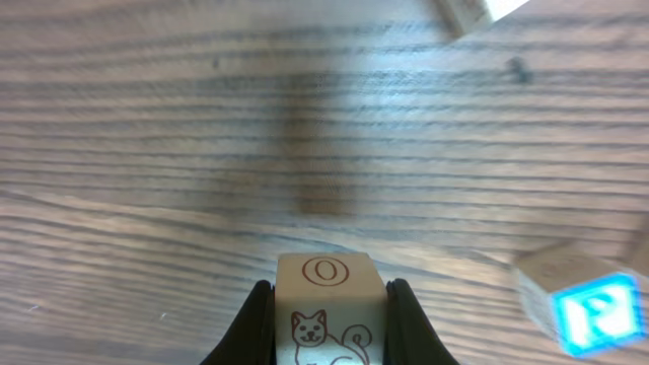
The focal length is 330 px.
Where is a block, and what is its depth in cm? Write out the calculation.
Location: (330, 288)
Opposite edges: (275, 309), (385, 309)
Span in pixels = 385 - 275 = 110 px
True span ~ 2.8 cm
Depth = focal length * true span / span in pixels = 330 * 2.8 / 110 = 8.4 cm
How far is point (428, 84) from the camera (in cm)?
13.8
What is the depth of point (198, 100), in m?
0.138
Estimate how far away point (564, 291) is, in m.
0.125
